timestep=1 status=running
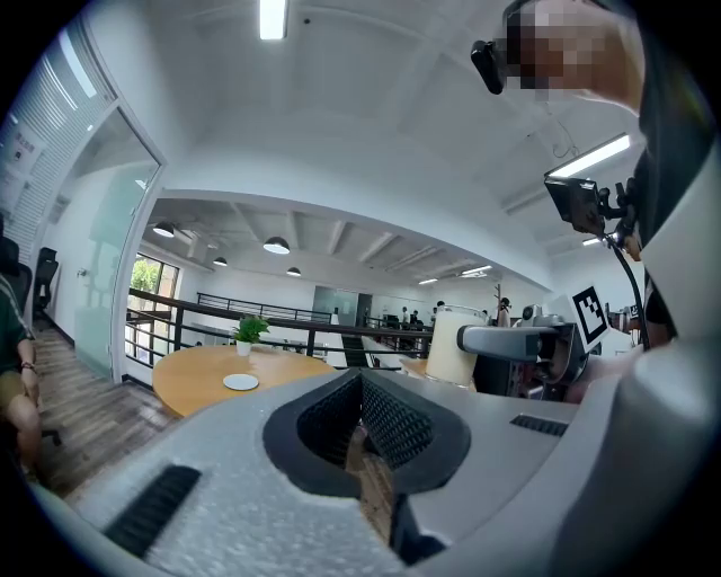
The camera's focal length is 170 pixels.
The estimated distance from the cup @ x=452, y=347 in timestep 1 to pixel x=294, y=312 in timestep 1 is 7.44m.
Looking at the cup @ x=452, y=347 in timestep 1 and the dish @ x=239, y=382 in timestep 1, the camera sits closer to the cup.
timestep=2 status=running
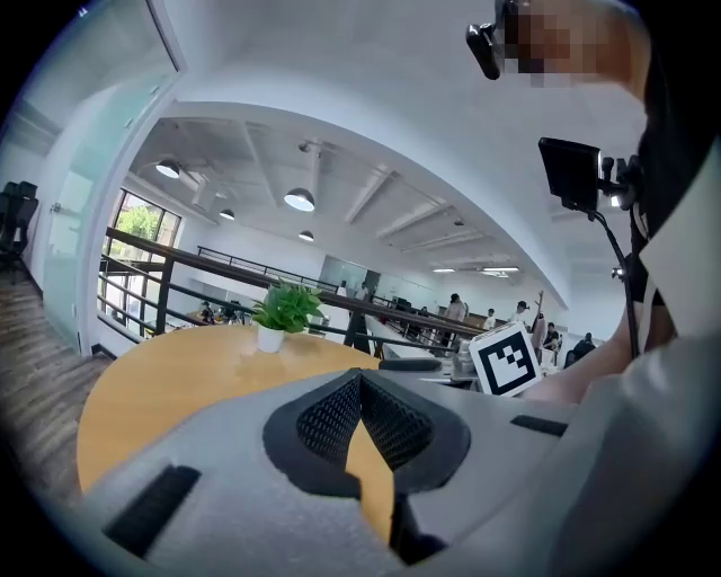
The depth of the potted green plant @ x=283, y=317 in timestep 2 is 0.57m.
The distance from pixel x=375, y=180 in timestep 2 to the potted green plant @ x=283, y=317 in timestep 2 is 4.34m.
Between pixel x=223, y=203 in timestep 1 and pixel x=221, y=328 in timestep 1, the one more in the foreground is pixel x=223, y=203 in timestep 1.
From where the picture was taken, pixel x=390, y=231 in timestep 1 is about 2.03m away.
